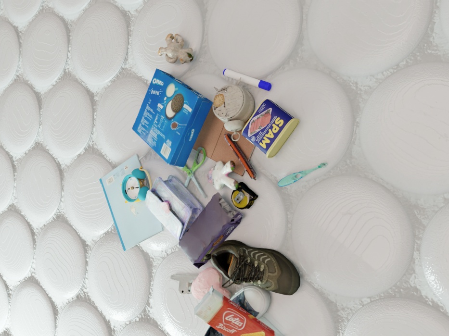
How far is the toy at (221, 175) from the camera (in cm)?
115.2
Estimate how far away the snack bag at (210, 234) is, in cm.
117.5
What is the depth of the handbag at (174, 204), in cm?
123.6
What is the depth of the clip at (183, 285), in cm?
123.4
